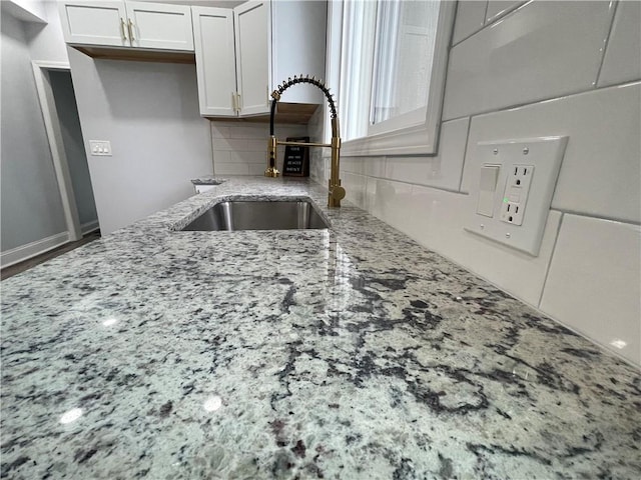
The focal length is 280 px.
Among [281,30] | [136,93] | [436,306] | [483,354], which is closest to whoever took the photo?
[483,354]

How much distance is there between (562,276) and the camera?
32cm

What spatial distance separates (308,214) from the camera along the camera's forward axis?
50.9 inches

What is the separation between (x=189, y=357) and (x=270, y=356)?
73 mm

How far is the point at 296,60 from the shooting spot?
194 centimetres

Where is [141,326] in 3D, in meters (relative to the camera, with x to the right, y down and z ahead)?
(-0.19, 0.09, 0.30)

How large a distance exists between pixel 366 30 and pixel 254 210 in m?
0.95

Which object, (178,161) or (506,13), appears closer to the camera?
(506,13)

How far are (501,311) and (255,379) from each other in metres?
0.31

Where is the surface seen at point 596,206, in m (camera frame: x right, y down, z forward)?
(0.28, -0.03, 0.29)

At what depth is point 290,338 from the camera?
0.29 m

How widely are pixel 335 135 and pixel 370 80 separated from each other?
1.14 ft

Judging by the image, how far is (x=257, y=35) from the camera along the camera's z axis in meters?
2.09

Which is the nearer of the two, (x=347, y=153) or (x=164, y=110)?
(x=347, y=153)

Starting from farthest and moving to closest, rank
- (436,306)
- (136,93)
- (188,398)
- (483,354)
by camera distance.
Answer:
(136,93)
(436,306)
(483,354)
(188,398)

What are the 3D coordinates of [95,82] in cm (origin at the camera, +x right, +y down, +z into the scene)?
(-210, -147, 264)

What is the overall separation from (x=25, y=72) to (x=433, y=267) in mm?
4397

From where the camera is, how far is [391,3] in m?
1.02

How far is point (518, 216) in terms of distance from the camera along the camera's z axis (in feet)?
1.22

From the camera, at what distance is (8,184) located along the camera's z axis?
2.81 metres

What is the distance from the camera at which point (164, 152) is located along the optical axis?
9.39ft

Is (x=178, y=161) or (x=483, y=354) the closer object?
(x=483, y=354)

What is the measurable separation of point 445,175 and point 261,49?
2127 millimetres
